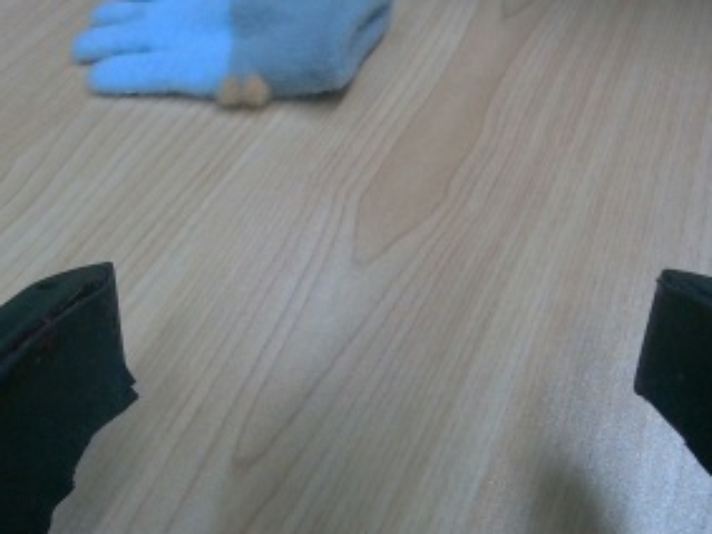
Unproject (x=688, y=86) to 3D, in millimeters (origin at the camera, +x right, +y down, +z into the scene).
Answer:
(105, -57, 178)

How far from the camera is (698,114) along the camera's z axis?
169 millimetres

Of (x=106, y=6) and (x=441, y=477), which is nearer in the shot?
(x=441, y=477)

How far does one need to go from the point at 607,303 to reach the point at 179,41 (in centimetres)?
17.2

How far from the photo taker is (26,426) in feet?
0.211

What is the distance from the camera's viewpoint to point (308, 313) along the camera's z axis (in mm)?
136

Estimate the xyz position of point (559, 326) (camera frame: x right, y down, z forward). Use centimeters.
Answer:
(4.7, 1.4, 13.0)

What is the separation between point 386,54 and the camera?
0.662 feet

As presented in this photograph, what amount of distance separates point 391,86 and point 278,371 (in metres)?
0.111

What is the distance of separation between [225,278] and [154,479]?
0.175ft

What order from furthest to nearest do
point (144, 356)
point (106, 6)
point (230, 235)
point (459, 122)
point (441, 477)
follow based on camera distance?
point (106, 6), point (459, 122), point (230, 235), point (144, 356), point (441, 477)

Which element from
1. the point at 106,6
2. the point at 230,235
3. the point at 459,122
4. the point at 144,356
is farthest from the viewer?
the point at 106,6

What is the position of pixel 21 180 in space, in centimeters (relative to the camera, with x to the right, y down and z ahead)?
(-11.3, -2.9, 17.6)

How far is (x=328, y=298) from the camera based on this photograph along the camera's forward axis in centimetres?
13.9

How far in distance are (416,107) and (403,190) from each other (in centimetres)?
3.9

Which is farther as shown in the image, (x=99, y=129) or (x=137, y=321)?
(x=99, y=129)

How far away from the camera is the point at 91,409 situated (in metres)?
0.079

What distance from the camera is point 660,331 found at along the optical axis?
0.088 meters

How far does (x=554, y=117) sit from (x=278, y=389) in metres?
0.120

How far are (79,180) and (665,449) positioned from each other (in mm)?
178

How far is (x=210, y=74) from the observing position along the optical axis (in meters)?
0.189

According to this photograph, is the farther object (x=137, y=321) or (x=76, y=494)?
(x=137, y=321)

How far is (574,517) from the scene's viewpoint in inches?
4.13
